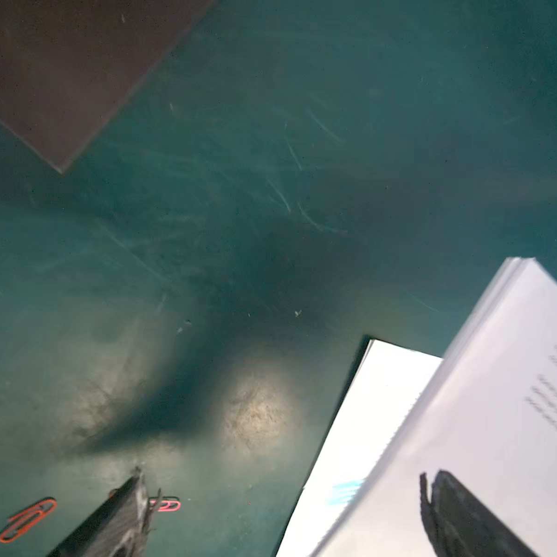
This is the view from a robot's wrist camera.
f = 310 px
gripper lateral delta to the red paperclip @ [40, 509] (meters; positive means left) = 0.136
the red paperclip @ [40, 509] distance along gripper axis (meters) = 0.041
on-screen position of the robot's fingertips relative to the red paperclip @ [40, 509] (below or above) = above
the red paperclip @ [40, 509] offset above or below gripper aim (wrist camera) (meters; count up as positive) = -0.081
